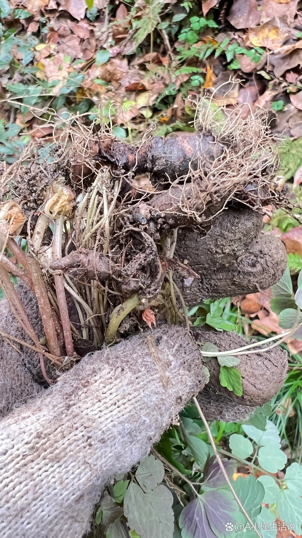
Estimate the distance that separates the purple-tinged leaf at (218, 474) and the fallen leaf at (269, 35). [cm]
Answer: About 37.4 cm apart.
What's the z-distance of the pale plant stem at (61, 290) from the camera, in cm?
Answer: I'd say 14.6 cm.
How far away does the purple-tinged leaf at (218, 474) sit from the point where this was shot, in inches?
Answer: About 7.2 in from the camera.
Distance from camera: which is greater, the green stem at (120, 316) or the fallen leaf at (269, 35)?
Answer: Looks like the fallen leaf.
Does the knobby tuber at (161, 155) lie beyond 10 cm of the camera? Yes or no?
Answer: Yes.
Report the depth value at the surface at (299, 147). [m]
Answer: About 0.333 m from the camera.
